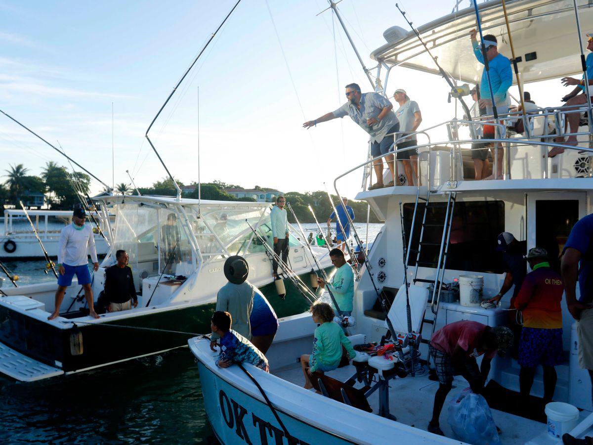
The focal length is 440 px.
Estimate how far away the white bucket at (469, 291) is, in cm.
491.8
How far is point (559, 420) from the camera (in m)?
3.002
